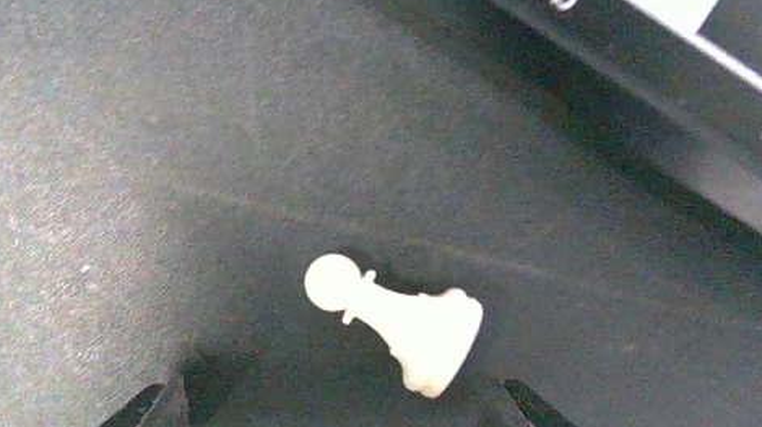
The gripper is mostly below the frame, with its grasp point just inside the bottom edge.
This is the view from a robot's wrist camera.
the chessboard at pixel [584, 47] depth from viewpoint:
74 mm
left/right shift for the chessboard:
right 28 mm
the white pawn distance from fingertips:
16 mm
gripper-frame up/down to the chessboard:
up 55 mm
